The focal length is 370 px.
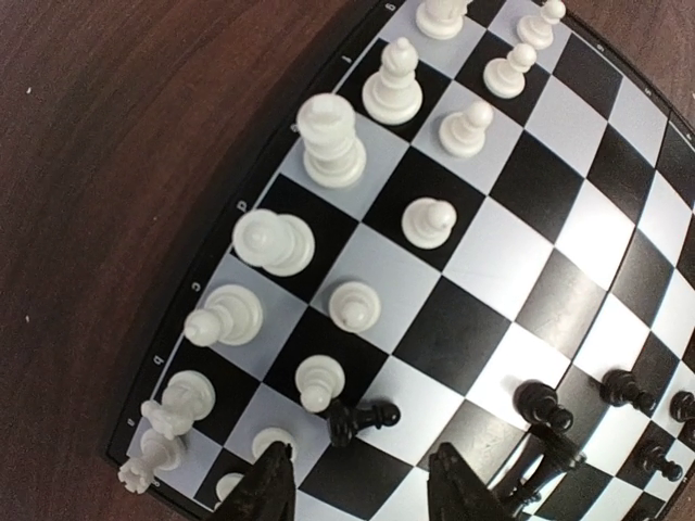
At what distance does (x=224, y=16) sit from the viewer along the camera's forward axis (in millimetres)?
131

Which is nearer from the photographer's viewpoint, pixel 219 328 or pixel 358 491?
pixel 219 328

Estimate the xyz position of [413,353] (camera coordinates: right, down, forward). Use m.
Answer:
(0.019, 0.027, 0.119)

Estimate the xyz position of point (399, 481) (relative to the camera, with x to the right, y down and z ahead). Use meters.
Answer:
(0.015, 0.078, 0.120)

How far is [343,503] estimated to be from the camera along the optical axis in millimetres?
120

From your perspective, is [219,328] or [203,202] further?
[203,202]

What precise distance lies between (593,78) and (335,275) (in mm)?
137

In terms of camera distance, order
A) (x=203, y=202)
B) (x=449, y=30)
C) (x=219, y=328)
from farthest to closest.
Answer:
(x=203, y=202) → (x=449, y=30) → (x=219, y=328)

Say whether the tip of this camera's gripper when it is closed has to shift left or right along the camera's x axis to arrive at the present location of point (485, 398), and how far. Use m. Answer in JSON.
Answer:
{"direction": "right", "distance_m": 0.045}

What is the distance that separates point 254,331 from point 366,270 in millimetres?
41

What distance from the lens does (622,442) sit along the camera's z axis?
0.402 ft

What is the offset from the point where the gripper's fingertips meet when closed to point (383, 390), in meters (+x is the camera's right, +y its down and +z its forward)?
(0.008, -0.013, 0.026)

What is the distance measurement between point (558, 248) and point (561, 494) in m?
0.107

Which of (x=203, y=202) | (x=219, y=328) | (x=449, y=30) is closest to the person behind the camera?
(x=219, y=328)

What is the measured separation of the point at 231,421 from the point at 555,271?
128 mm

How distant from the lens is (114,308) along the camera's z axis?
13.2 cm

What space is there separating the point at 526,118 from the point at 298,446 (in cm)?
14.6

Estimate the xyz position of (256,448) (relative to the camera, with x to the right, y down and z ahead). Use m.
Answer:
(-0.035, 0.061, 0.113)

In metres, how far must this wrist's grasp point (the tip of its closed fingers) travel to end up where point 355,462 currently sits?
0.031

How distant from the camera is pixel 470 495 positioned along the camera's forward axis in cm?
6.4

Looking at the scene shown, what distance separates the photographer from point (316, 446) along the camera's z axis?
119 millimetres

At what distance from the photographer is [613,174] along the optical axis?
0.396ft

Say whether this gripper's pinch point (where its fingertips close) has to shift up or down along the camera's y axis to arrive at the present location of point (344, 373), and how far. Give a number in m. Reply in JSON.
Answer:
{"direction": "up", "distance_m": 0.019}

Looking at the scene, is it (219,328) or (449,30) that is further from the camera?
(449,30)

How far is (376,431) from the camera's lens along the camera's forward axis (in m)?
0.119

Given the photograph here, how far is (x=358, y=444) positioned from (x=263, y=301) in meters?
0.060

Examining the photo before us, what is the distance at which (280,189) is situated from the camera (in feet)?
0.382
